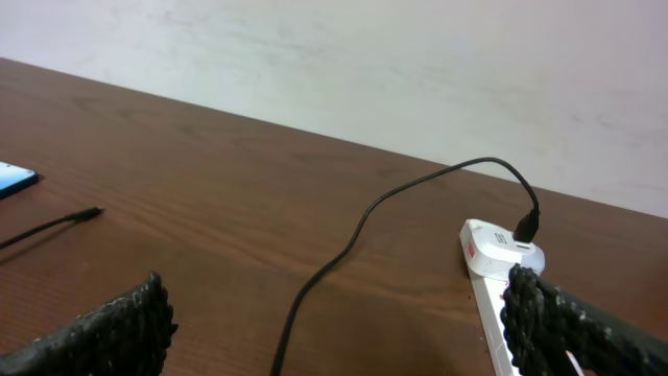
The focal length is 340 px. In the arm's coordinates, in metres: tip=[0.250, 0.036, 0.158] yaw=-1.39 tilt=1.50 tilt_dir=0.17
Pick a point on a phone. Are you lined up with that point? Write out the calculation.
Phone: pixel (19, 178)
Going straight down, the gripper lands: below the image
Offset right in the image ≈ -0.322 m
Offset up in the image ≈ 0.252 m
Image right, in the arm's axes = (cos(yaw), sin(yaw)) = (cos(-1.39), sin(-1.39)) = (0.180, -0.984)
Image up, in the arm's axes = (-sin(yaw), cos(yaw)) = (0.984, 0.180)
Move = offset right × image right + offset up × image up = -0.322 × (0.180, -0.984) + 0.252 × (0.984, 0.180) = (0.190, 0.362) m
New position = tip + move = (0.250, 0.036) + (0.190, 0.362) = (0.440, 0.398) m
Distance to move = √(0.190² + 0.362²) = 0.409 m
Lined up (within 0.02 m)? 0.409 ≥ 0.02, so no
